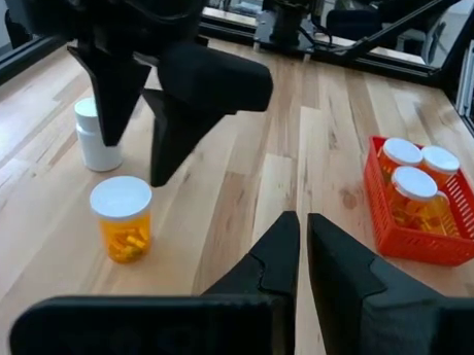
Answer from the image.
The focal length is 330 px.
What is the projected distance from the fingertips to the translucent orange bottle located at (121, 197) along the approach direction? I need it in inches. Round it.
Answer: 5 in
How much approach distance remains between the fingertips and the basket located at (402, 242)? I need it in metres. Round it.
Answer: 0.19 m
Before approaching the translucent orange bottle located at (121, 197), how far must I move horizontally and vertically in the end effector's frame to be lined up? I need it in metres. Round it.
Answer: 0.13 m to the left, 0.05 m down
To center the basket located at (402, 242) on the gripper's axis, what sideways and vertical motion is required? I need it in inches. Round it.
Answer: 5 in to the right, 5 in down
